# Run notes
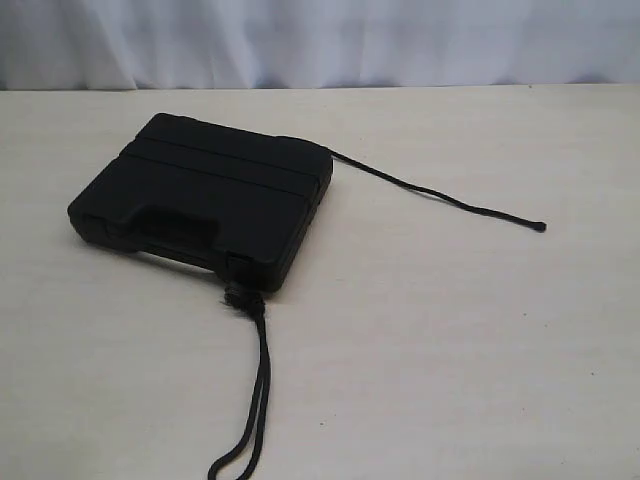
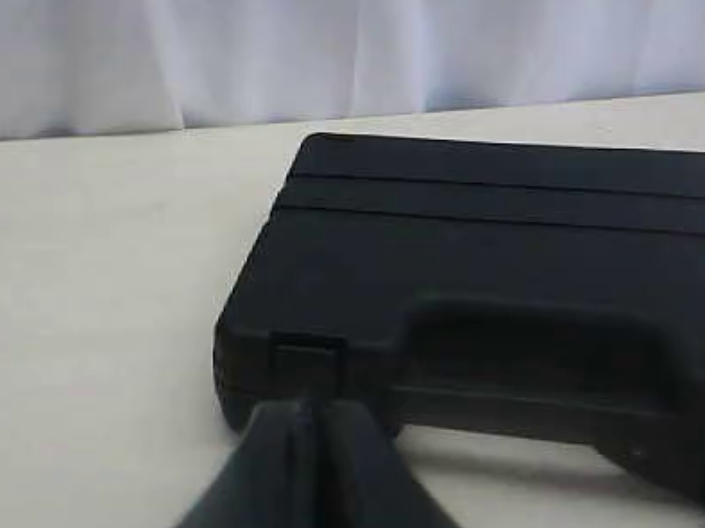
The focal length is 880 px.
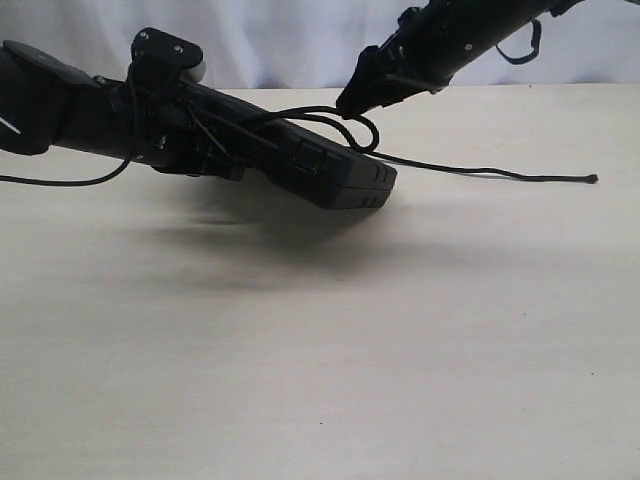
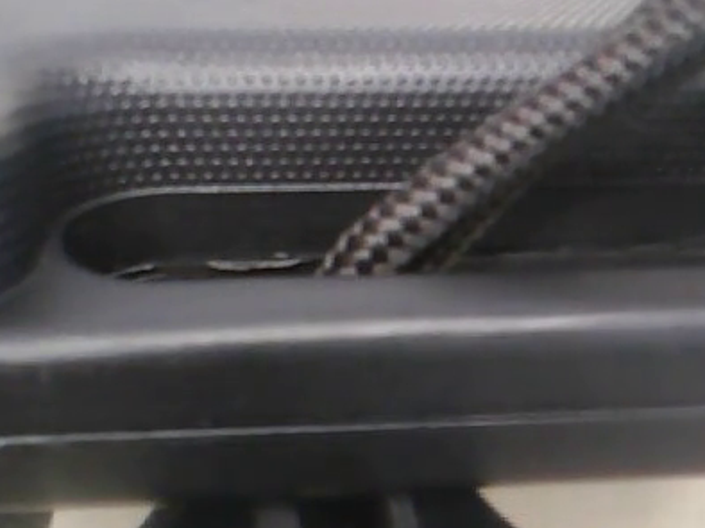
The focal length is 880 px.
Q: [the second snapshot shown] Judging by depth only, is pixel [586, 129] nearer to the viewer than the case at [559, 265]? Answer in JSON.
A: {"result": false}
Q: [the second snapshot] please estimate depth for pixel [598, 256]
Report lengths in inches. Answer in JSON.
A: {"result_in": 16.2}
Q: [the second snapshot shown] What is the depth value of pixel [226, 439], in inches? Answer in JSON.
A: {"result_in": 15.7}
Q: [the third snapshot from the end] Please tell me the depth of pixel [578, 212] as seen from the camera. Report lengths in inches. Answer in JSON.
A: {"result_in": 17.4}
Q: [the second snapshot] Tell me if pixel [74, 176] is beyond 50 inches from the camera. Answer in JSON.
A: {"result": false}
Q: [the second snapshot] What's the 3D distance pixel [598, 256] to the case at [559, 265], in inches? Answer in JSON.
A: {"result_in": 0.8}
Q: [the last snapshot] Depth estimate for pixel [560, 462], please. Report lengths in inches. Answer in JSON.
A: {"result_in": 3.4}
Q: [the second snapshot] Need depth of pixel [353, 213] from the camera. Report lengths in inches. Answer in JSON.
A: {"result_in": 17.4}
